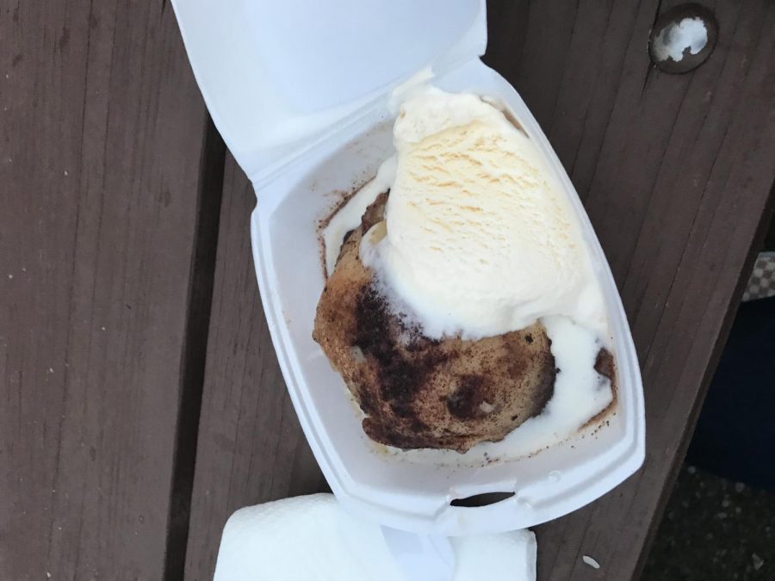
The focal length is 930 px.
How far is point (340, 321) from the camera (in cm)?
32.1
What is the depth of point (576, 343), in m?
0.316
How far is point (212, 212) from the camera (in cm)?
38.2
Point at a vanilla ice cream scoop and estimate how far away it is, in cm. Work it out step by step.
Pixel: (478, 225)
Opposite edges: (407, 97), (533, 321)
Size in the image = sqrt((533 - 407)^2 + (321 - 97)^2) = 257 px
Real size: about 8.2 cm
Depth = focal length * real size / size in the image = 930 * 8.2 / 257 = 29.7 cm
